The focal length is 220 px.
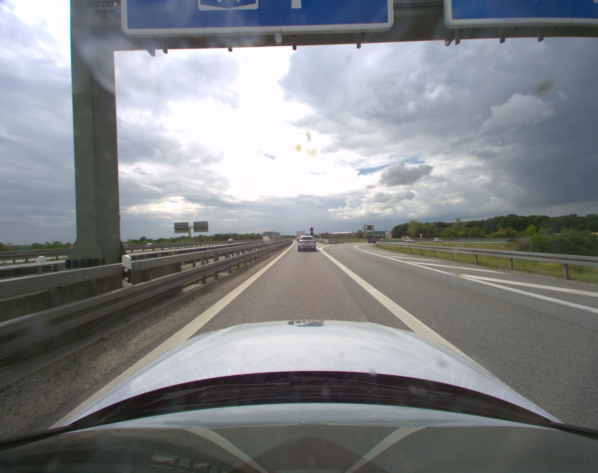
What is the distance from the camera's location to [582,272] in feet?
31.0

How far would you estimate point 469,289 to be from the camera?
6150 millimetres

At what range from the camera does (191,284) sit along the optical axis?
659cm

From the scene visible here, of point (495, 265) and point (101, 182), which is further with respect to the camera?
point (495, 265)

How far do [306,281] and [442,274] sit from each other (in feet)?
17.7

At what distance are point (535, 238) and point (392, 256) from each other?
9279 cm

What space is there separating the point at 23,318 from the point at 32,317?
1.16 feet

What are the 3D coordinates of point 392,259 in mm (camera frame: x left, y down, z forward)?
(-5694, 1500, 14237)

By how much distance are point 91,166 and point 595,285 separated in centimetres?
1299

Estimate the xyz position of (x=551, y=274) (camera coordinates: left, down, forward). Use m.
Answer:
(-9.21, 1.43, 8.29)

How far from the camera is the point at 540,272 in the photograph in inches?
342

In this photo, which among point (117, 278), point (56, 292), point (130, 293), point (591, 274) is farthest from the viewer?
point (591, 274)

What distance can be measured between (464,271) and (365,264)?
4.27 metres

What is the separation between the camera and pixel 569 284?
21.2 feet

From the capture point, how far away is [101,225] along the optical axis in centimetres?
446

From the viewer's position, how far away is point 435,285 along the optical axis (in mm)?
6682

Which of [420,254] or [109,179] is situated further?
[420,254]

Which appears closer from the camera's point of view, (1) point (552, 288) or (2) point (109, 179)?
(2) point (109, 179)

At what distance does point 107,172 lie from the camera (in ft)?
15.5

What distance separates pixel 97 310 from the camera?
3.32m

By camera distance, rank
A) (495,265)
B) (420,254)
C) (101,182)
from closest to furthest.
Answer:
(101,182) < (495,265) < (420,254)

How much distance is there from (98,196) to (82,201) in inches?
10.0

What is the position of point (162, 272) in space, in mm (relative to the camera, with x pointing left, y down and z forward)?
(3490, 922, 5568)
